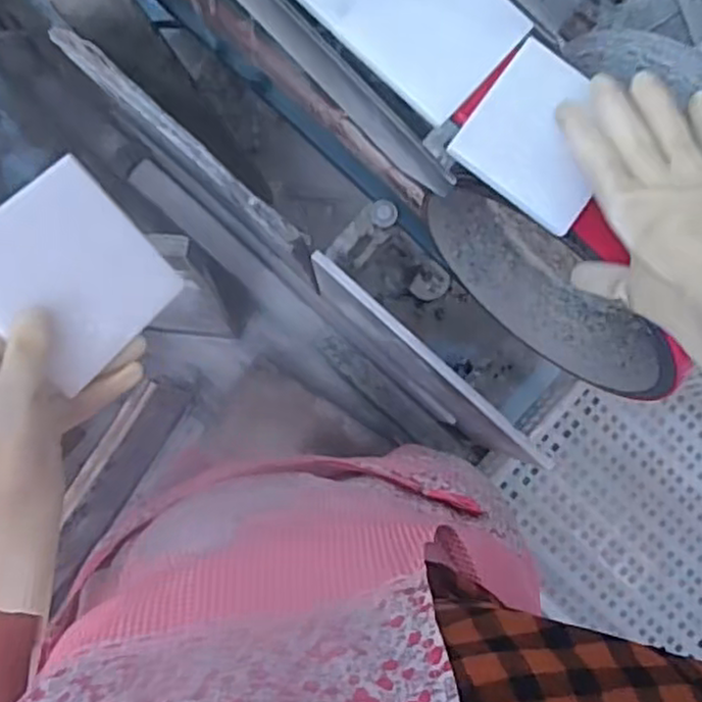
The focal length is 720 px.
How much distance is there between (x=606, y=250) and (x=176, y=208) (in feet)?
2.484

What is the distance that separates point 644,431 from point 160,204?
32.11 inches

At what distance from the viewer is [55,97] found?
1102 mm

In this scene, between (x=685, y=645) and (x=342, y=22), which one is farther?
(x=685, y=645)

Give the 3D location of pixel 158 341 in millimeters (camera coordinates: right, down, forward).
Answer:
(-330, -15, 1243)

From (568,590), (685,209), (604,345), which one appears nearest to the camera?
(685,209)

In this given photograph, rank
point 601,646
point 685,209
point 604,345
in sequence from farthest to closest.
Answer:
point 604,345
point 685,209
point 601,646

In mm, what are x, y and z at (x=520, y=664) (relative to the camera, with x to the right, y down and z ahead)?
(51, 94, 214)

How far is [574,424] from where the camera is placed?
42.74 inches

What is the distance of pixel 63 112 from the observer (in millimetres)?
1115

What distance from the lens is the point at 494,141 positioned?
0.508 meters

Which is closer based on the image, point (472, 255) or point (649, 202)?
point (649, 202)

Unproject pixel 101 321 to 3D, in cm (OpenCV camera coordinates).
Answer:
(-14.7, -1.7, 42.9)

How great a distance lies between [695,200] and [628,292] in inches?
2.63

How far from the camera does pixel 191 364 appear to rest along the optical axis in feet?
4.126

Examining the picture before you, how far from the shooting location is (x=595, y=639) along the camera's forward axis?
229 millimetres

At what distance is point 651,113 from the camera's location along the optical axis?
46.6 cm

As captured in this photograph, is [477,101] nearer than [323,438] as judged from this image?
Yes

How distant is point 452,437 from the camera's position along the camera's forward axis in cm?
103.7

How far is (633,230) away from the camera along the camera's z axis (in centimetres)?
44.1

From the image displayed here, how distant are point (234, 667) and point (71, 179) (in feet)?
1.027

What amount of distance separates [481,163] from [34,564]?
37.3 cm

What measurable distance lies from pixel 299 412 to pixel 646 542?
0.581m
